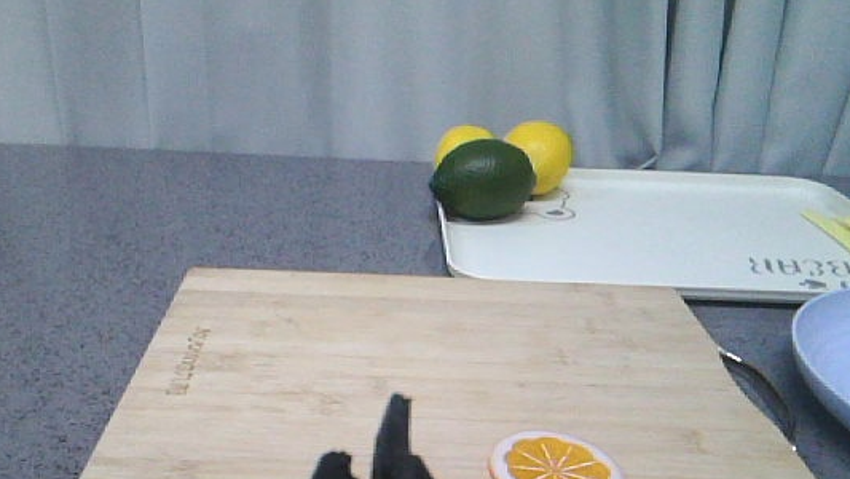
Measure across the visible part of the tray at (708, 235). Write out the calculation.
Actual span ≈ 32.9 cm
Opposite edges: (440, 225), (835, 241)
Apparent span = √((835 - 440)² + (241 - 225)²) = 395 px
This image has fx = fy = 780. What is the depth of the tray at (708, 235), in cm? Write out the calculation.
Depth = focal length · actual span / apparent span = 780 · 32.9 / 395 = 65.0 cm
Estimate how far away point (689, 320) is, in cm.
49.7
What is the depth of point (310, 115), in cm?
80.5
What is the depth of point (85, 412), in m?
0.409
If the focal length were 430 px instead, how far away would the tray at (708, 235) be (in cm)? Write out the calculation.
Depth = focal length · actual span / apparent span = 430 · 32.9 / 395 = 35.8 cm
